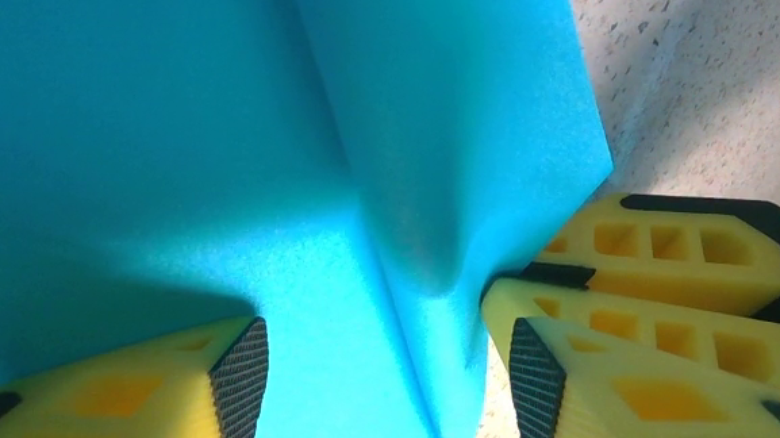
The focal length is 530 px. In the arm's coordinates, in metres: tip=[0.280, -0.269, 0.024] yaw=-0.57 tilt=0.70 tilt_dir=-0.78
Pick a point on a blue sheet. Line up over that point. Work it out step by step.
Blue sheet: pixel (265, 73)
Going straight down, the gripper lands at: (348, 302)
Offset right in the image ≈ -0.009 m
Offset up in the image ≈ 0.051 m
Image right, in the arm's axes = (cos(yaw), sin(yaw)) = (cos(-0.57), sin(-0.57)) = (0.842, -0.540)
Image up, in the arm's axes = (-sin(yaw), cos(yaw)) = (0.540, 0.842)
Move = offset right × image right + offset up × image up = -0.009 × (0.842, -0.540) + 0.051 × (0.540, 0.842) = (0.020, 0.048) m
New position = tip + move = (0.280, -0.269) + (0.020, 0.048) = (0.300, -0.221) m
Distance to move = √(0.020² + 0.048²) = 0.052 m
Lined up before the move (within 0.02 m)? 0.052 ≥ 0.02, so no
